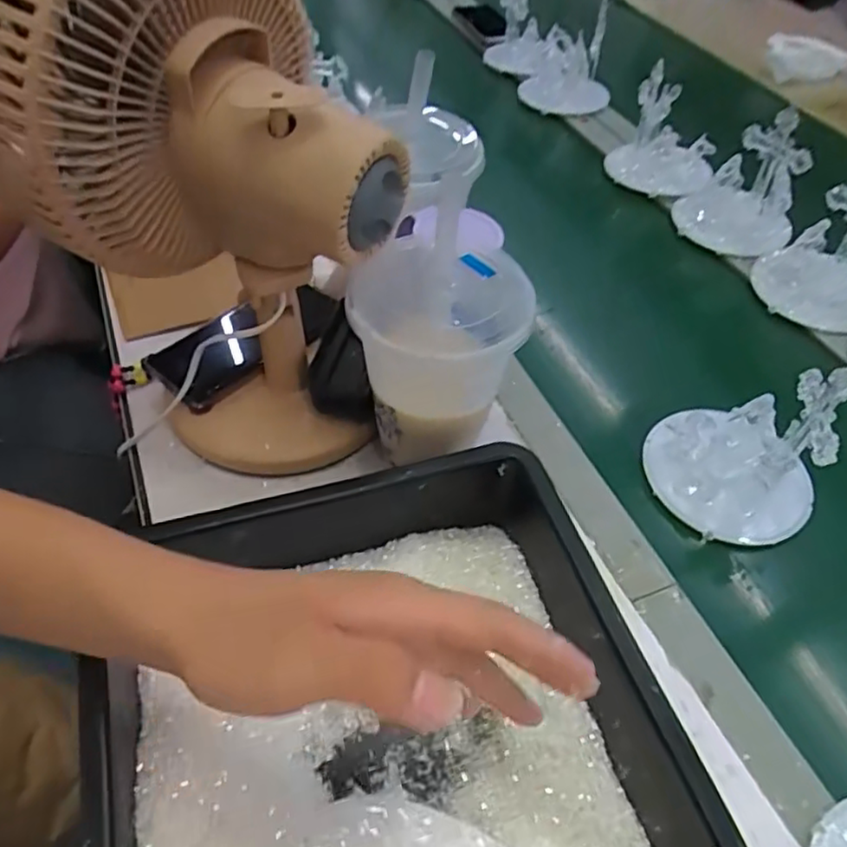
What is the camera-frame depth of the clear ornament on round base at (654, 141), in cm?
80.2
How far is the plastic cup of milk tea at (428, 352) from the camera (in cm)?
45.1
